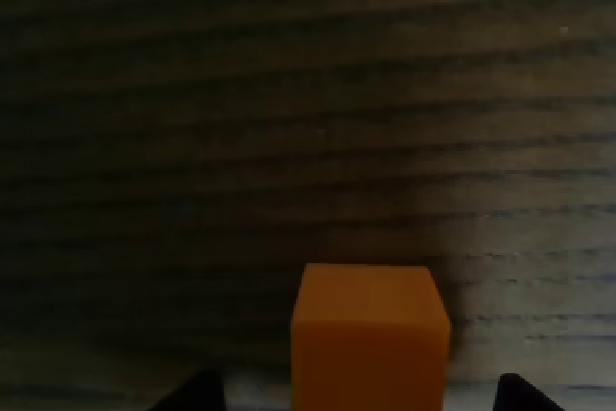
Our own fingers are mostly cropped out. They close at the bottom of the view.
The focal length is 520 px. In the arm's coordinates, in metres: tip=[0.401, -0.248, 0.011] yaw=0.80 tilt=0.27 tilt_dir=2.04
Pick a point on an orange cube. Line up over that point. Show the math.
Orange cube: pixel (371, 359)
Where the gripper would land: (354, 404)
Gap right in the image ≈ 0.002 m
Gap up in the image ≈ 0.015 m
Image right, in the arm's axes = (cos(yaw), sin(yaw)) = (cos(0.80), sin(0.80)) = (0.697, 0.717)
Image up, in the arm's axes = (-sin(yaw), cos(yaw)) = (-0.717, 0.697)
Move = gap right × image right + gap up × image up = 0.002 × (0.697, 0.717) + 0.015 × (-0.717, 0.697) = (-0.009, 0.012) m
Goal = tip + move = (0.401, -0.248) + (-0.009, 0.012) = (0.392, -0.236) m
Length of the move = √((-0.009)² + 0.012²) = 0.015 m
Lined up to begin with (within 0.02 m)? 0.015 < 0.02, so yes
